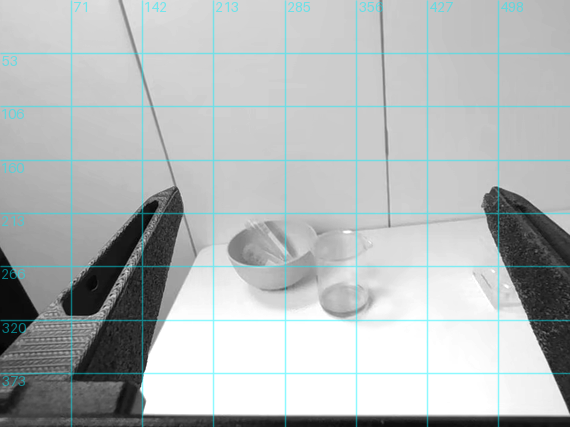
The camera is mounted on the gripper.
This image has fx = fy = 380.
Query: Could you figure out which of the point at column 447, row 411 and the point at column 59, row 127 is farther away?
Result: The point at column 59, row 127.
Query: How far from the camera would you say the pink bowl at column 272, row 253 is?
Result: 68.9 centimeters.
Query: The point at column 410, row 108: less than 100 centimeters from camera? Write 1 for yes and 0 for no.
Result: 1
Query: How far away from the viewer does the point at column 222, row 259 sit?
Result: 73.4 centimeters.
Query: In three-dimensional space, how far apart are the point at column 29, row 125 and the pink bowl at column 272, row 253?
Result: 48.8 centimeters.
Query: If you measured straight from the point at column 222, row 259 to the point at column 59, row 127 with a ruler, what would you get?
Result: 37.2 centimeters.
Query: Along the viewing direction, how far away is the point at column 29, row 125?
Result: 69.4 centimeters.
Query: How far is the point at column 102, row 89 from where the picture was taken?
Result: 65.9 centimeters.
